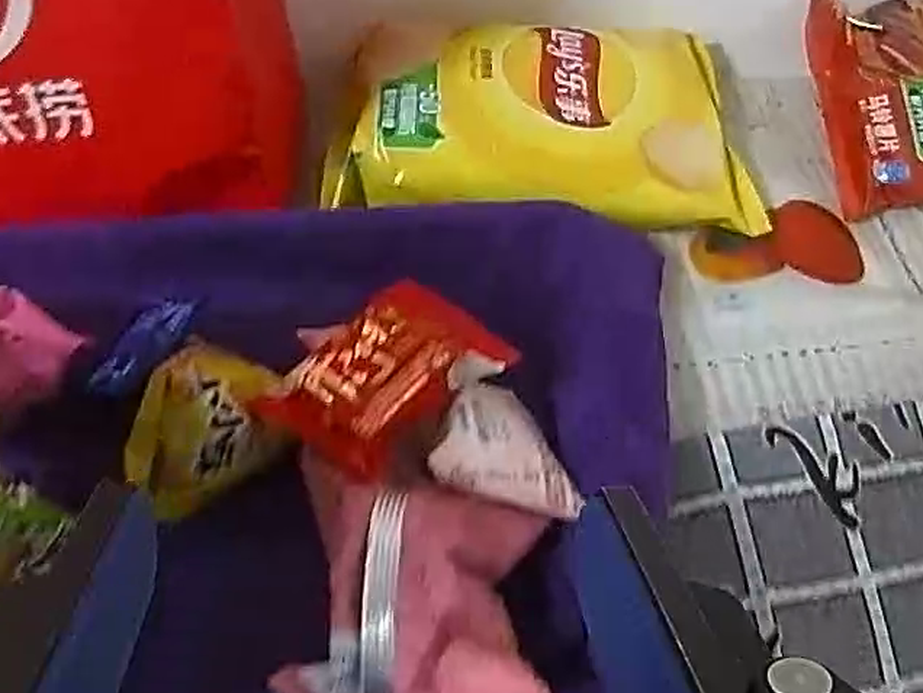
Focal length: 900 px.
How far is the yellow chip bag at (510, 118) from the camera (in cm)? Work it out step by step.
Physical size ≈ 16.6 cm
Opposite edges: (353, 106), (731, 135)
Size in pixels = √((731 − 353)² + (135 − 106)²) = 379 px
Depth = focal length × physical size / size in pixels = 900 × 16.6 / 379 = 39.4 cm
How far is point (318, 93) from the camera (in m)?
0.450
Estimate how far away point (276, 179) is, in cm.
36.7
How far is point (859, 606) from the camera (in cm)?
24.6
